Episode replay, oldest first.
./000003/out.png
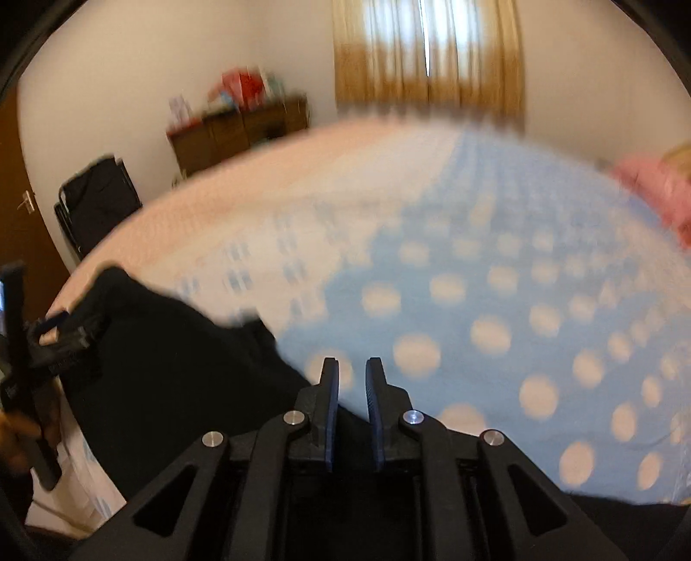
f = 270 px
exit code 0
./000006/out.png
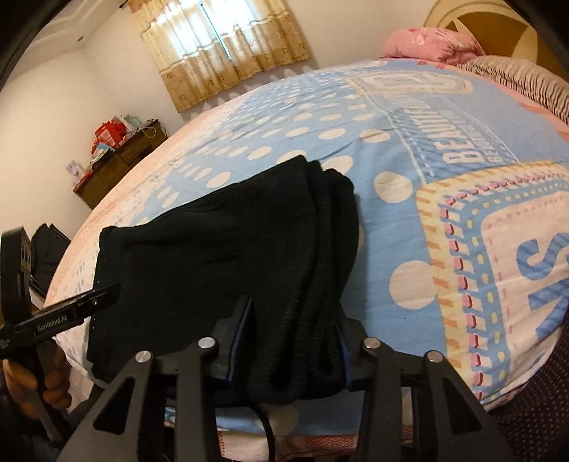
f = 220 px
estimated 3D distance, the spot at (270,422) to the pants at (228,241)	11.6 centimeters
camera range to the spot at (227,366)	6.4 centimeters
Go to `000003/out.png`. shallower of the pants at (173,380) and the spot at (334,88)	the pants at (173,380)
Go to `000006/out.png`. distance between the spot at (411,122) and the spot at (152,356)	29.2 centimeters
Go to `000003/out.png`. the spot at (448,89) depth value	139.1 centimeters
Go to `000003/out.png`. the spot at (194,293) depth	23.0 centimeters
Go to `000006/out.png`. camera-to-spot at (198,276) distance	13.7 centimeters
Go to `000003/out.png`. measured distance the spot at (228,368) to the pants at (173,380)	4.6 centimeters
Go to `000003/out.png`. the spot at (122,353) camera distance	15.7 centimeters
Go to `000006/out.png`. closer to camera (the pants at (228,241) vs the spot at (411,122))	the pants at (228,241)
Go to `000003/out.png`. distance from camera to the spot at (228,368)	14.9 centimeters
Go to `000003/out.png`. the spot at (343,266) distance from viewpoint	23.9 centimeters
